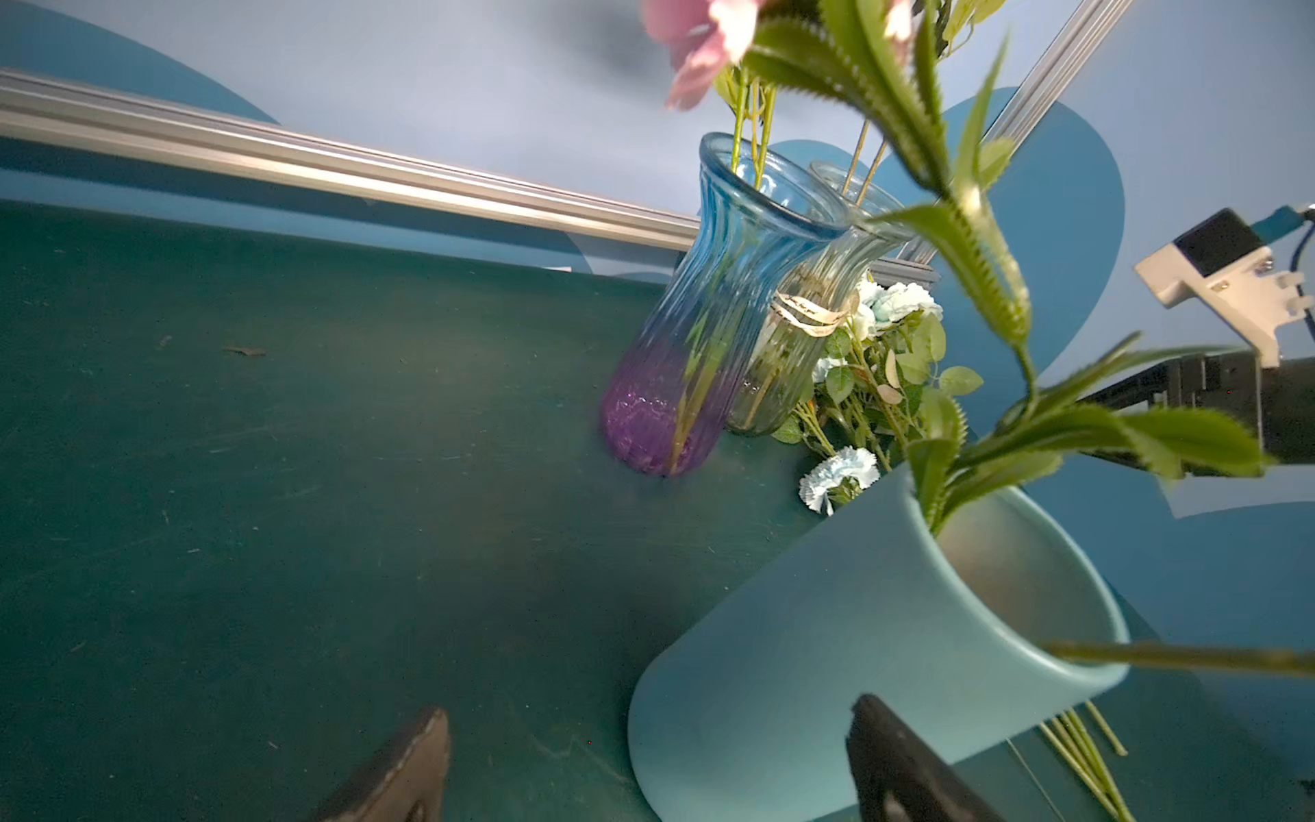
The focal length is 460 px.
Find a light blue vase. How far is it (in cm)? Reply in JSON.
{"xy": [901, 618], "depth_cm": 12.0}
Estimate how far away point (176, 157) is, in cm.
33.1
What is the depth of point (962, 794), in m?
0.066
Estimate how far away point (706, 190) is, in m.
0.264
